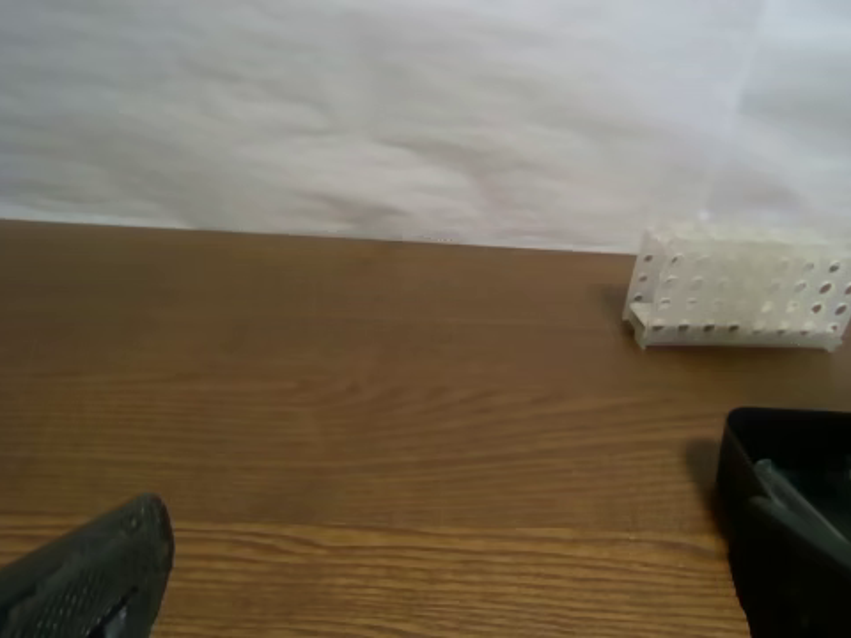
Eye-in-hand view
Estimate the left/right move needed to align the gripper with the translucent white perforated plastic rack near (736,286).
Right by 219 millimetres.
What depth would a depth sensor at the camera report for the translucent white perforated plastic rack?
454 millimetres.
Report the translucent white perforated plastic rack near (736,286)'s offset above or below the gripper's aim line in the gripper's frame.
Down by 102 millimetres.
